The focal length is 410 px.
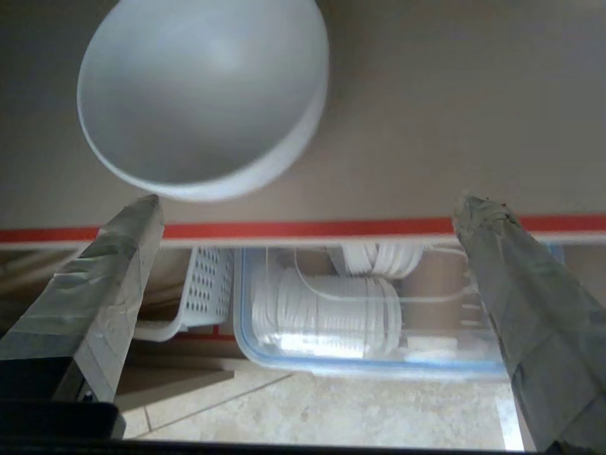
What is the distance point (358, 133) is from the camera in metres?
0.229

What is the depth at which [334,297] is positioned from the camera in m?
0.409

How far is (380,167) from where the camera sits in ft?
0.727

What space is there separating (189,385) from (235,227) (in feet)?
1.043

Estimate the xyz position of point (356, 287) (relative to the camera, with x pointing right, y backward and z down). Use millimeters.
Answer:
(54, -416, 61)

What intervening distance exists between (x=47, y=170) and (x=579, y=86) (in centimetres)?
30.9

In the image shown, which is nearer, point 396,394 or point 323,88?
point 323,88

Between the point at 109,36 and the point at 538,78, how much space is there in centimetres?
22.0

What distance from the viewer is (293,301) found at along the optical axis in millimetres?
410

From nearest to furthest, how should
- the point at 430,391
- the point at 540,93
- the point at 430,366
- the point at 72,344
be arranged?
the point at 72,344, the point at 540,93, the point at 430,366, the point at 430,391

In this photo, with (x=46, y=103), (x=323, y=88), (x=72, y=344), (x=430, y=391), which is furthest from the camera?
(x=430, y=391)

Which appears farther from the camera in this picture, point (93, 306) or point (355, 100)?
point (355, 100)

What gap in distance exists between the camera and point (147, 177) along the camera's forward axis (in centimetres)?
17.8

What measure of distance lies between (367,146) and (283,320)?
229 millimetres

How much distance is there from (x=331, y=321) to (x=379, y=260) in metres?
0.079

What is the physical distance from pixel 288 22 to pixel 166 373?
0.472 metres

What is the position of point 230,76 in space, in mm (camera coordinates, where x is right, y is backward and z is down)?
(-40, -221, -82)

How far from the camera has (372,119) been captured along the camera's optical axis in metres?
0.230

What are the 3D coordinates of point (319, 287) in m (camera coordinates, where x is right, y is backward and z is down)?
(0.017, -0.416, 0.060)

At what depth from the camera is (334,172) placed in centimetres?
22.5

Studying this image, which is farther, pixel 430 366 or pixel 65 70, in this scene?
pixel 430 366

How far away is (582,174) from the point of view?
20.3 centimetres

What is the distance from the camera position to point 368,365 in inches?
14.98
